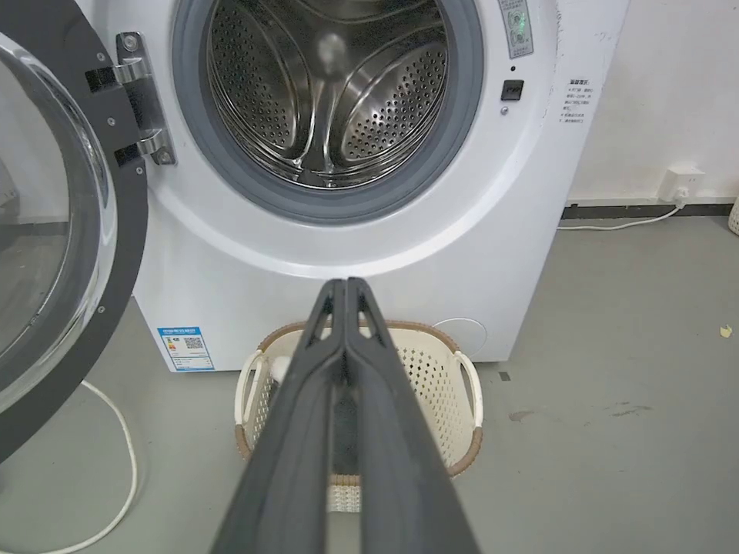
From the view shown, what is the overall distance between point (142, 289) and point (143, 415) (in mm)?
237

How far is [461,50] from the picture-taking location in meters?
0.386

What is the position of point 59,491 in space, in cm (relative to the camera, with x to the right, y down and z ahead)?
(-45.3, 31.5, 51.8)

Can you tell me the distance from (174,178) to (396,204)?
28.3 cm

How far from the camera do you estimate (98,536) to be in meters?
0.471

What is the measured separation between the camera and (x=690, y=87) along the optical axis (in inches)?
36.04

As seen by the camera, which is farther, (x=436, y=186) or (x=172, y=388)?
(x=172, y=388)

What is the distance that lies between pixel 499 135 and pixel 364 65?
1.295 ft

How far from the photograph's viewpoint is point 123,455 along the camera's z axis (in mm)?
560

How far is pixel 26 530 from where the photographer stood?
0.476 metres

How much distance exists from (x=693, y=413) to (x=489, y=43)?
2.247ft

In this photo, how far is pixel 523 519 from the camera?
510 millimetres

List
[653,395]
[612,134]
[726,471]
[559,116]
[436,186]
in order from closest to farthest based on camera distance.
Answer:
1. [559,116]
2. [436,186]
3. [726,471]
4. [653,395]
5. [612,134]

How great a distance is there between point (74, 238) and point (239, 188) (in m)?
0.194

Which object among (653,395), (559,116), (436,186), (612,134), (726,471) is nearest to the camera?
(559,116)

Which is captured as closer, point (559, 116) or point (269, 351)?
point (559, 116)

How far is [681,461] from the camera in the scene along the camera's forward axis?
0.573 meters

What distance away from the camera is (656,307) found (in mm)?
841

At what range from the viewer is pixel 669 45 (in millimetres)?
852

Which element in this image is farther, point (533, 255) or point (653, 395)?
point (653, 395)

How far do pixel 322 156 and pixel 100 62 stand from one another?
0.518 m

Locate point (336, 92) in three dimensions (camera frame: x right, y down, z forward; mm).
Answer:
(-66, -370, 736)

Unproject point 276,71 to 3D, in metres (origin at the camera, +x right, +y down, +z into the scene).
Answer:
(-0.181, -0.399, 0.706)
